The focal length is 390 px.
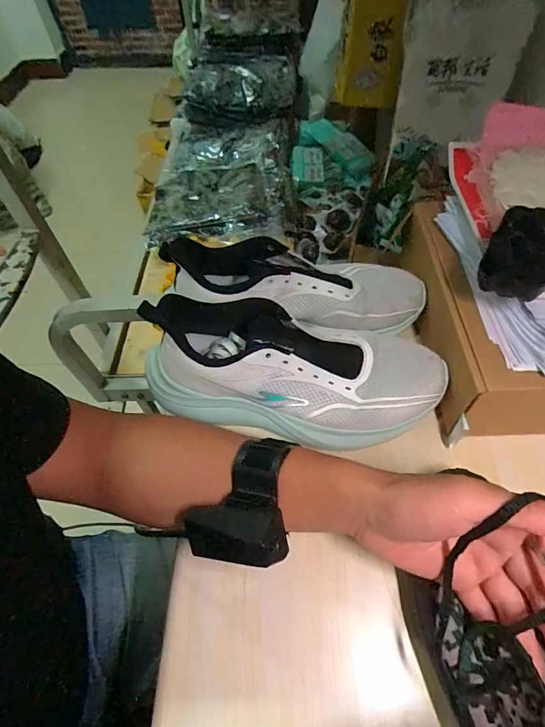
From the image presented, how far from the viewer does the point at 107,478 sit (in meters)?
0.304

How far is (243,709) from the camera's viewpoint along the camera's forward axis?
0.267m

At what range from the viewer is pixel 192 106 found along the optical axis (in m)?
1.285

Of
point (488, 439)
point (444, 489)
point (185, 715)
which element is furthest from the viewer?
point (488, 439)

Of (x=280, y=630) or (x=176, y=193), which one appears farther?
(x=176, y=193)

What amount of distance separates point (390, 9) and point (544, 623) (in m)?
1.218

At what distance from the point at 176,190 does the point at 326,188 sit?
0.432 metres

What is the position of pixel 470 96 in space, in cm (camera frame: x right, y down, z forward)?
(40.6, -54.5, 79.3)

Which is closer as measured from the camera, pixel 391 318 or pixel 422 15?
pixel 391 318

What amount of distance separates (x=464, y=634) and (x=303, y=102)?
1.509 meters

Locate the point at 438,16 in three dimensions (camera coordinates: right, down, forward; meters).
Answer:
(0.311, -0.648, 0.727)

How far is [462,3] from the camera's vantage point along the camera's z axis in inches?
27.94

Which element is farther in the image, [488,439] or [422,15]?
[422,15]

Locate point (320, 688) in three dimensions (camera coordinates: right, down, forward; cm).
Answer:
(3.4, 23.0, 27.3)

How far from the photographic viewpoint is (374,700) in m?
0.268

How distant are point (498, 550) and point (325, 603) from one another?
0.445ft

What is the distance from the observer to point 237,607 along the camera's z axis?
0.300 meters

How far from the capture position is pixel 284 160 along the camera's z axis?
1149 millimetres

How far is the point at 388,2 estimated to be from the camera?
0.901m

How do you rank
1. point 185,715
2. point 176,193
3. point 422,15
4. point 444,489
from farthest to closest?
point 176,193, point 422,15, point 185,715, point 444,489

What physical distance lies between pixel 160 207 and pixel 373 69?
0.636 m

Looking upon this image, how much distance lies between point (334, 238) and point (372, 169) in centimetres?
30.9

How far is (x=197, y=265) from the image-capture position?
0.409m
